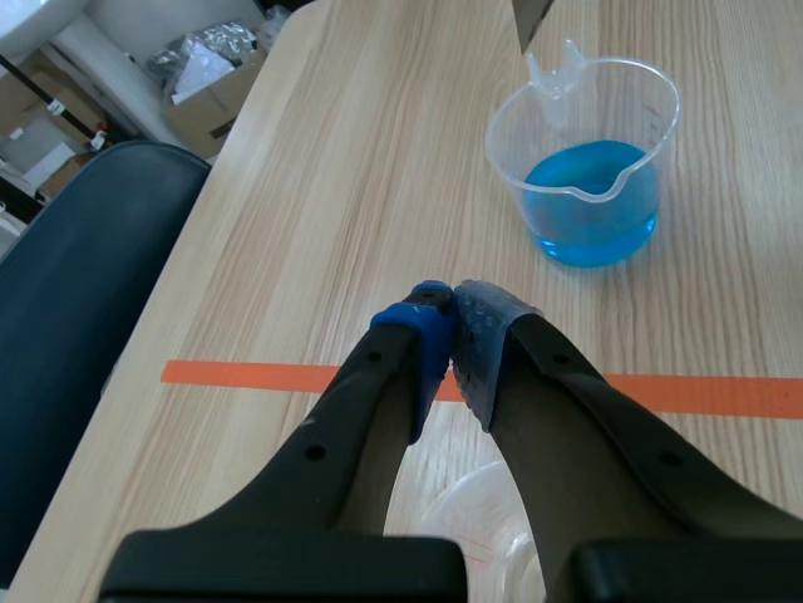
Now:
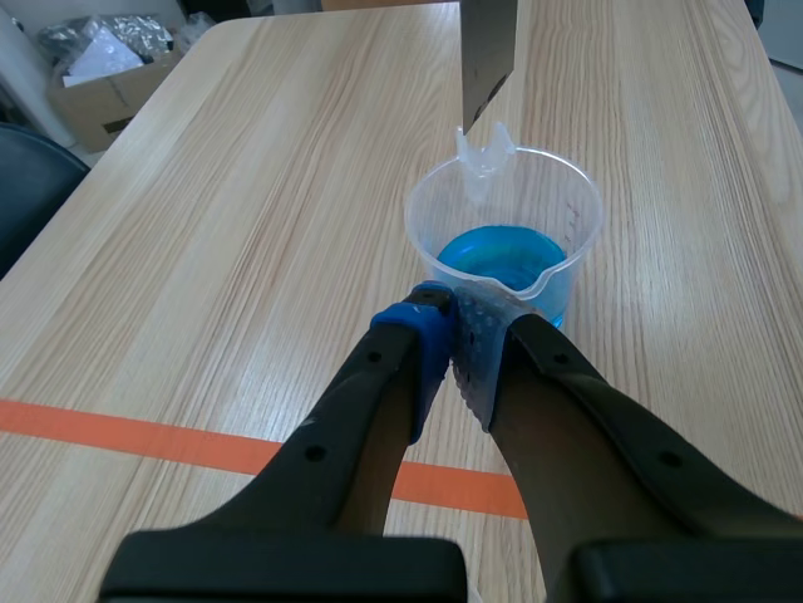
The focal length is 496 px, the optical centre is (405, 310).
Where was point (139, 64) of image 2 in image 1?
[231, 69]
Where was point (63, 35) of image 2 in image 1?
[166, 58]
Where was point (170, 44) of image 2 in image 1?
[254, 43]
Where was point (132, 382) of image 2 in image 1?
[274, 334]
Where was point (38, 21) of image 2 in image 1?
[144, 51]
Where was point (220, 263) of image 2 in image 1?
[330, 225]
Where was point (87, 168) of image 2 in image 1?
[209, 167]
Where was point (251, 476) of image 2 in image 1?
hidden
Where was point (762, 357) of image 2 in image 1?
out of view
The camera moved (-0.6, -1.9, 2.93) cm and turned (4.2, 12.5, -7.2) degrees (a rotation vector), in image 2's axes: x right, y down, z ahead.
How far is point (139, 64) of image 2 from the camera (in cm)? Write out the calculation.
In image 1: (231, 69)
Lens distortion: small
Corrected for the turn = (231, 69) rotated by (-4.2, -12.5, 7.2) degrees = (140, 63)
Shift in x = 140 - 139 = 1 px, too small to triangulate
Depth ≈ 184.6 cm
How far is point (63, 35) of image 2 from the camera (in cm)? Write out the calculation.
In image 1: (166, 58)
Lens distortion: small
Corrected for the turn = (166, 58) rotated by (-4.2, -12.5, 7.2) degrees = (65, 35)
Shift in x = 65 - 63 = 2 px, too small to triangulate
Depth ≈ 185.5 cm
